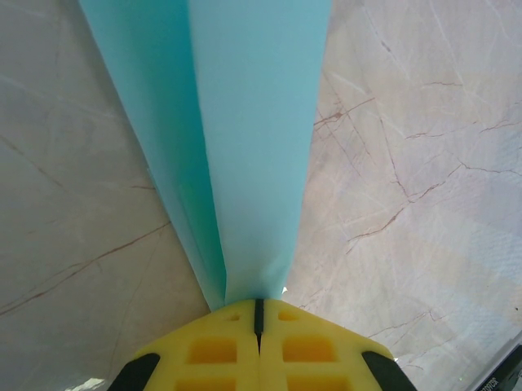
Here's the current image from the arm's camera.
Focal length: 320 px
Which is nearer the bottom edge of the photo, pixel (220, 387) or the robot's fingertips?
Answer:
pixel (220, 387)
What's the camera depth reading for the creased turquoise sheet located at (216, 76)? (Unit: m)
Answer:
0.062 meters
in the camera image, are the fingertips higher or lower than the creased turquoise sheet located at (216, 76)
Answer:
lower
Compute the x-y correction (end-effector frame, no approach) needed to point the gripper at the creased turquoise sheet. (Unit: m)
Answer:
0.009 meters left and 0.066 meters up
